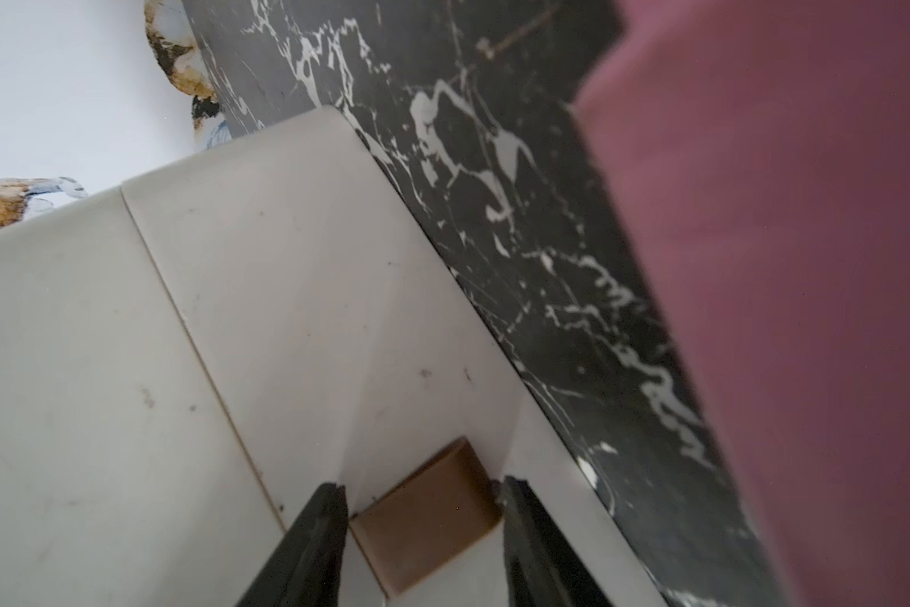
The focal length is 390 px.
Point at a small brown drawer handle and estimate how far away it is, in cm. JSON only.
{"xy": [425, 520], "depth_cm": 10.1}
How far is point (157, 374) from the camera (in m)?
0.104
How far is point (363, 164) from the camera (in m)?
0.140
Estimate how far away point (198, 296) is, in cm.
11.3
